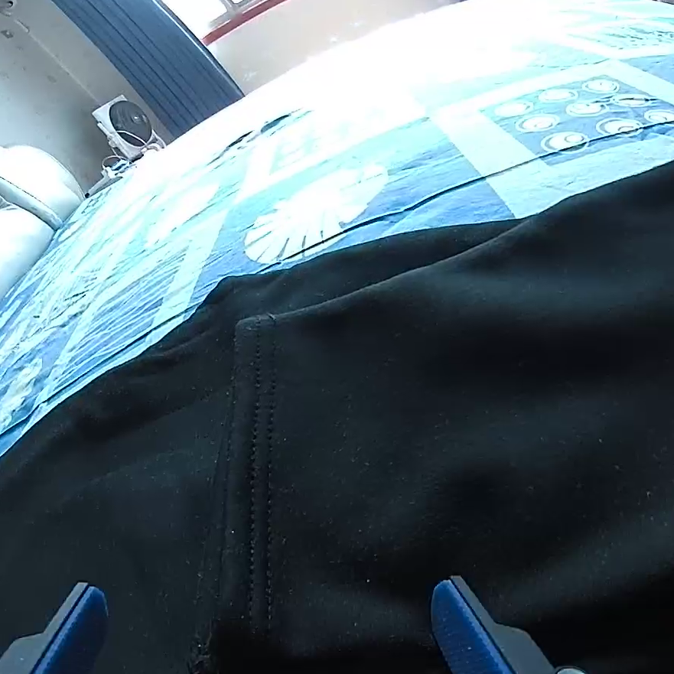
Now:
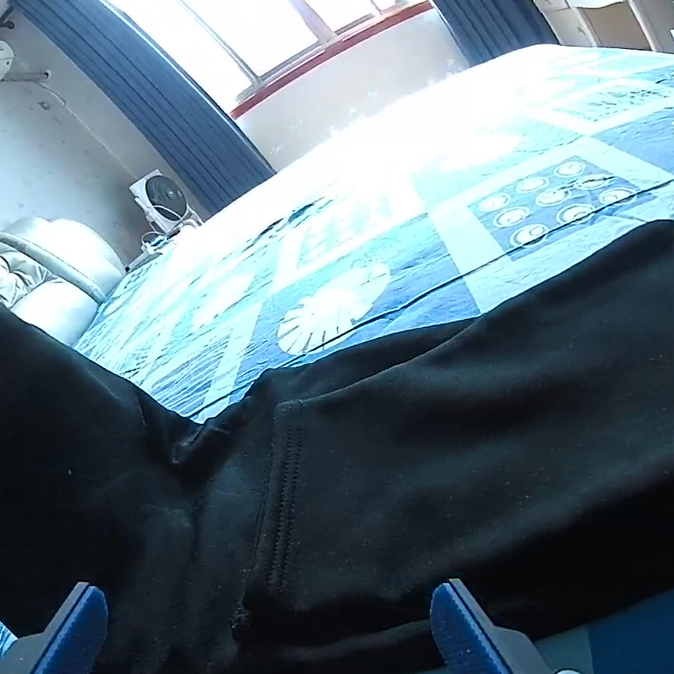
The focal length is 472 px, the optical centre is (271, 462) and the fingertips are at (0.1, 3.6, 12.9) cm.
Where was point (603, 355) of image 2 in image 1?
out of view
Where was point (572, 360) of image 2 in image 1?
out of view
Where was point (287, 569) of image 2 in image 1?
[271, 587]
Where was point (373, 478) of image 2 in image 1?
[394, 436]
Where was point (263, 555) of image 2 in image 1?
[234, 566]
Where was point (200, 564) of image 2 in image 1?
[138, 564]
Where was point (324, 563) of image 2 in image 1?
[327, 577]
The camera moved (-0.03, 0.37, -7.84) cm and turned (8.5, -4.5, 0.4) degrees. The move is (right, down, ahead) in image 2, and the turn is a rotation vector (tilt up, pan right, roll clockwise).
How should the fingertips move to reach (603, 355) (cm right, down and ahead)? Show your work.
Same point in image 1: out of view, so can't triangulate
Depth by eye ≈ 15.1 cm
Right of the camera ≈ 13.4 cm
Down from the camera ≈ -4.3 cm
Offset = (right, down, depth) - fingertips = (13.4, -4.3, 15.1) - (0.1, 3.6, 12.9) = (13.3, -7.9, 2.2) cm
Between the fingers? no
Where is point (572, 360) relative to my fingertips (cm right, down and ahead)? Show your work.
Same point in image 1: out of view, so can't triangulate
Depth by eye ≈ 16.1 cm
Right of the camera ≈ 12.4 cm
Down from the camera ≈ -4.2 cm
Offset = (right, down, depth) - fingertips = (12.4, -4.2, 16.1) - (0.1, 3.6, 12.9) = (12.3, -7.8, 3.2) cm
Between the fingers? no
